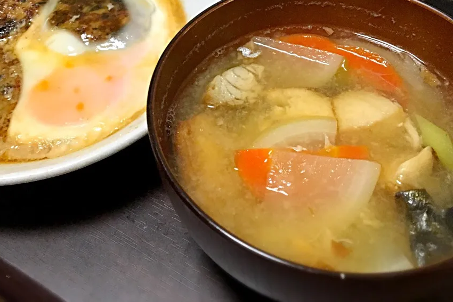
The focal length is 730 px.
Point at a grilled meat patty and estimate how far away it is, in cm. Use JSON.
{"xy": [90, 14], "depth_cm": 39.8}
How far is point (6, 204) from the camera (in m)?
0.32
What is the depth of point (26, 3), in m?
0.41
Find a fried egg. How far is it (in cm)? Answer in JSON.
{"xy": [88, 68], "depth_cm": 37.1}
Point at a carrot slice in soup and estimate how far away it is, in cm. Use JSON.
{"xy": [357, 63], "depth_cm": 32.5}
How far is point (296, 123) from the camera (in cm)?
30.1
